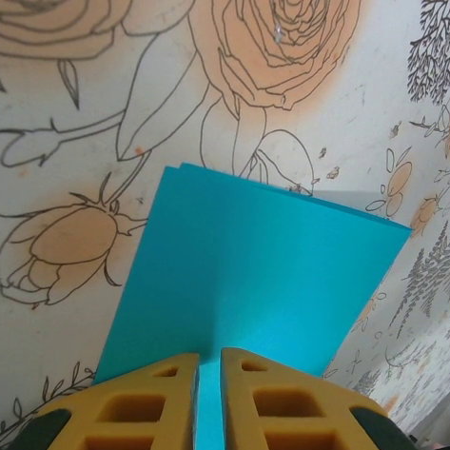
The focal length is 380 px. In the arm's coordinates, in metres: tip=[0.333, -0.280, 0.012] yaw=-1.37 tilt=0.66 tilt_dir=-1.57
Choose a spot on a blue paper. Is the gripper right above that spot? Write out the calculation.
Blue paper: at (259, 268)
Where the gripper would land: (206, 365)
Gap right in the picture ~ 0.015 m
Gap up in the picture ~ 0.023 m
Picture right, in the arm's axes = (cos(yaw), sin(yaw)) = (cos(-1.37), sin(-1.37)) = (0.199, -0.980)
Picture up, in the arm's axes = (-sin(yaw), cos(yaw)) = (0.980, 0.199)
Move = gap right * picture right + gap up * picture up = 0.015 * (0.199, -0.980) + 0.023 * (0.980, 0.199) = (0.026, -0.010) m
Target = tip + move = (0.333, -0.280) + (0.026, -0.010) = (0.359, -0.290) m
Distance to move = sqrt(0.026**2 + (-0.010)**2) = 0.028 m
Lined up (within 0.02 m)? 0.028 >= 0.02, so no
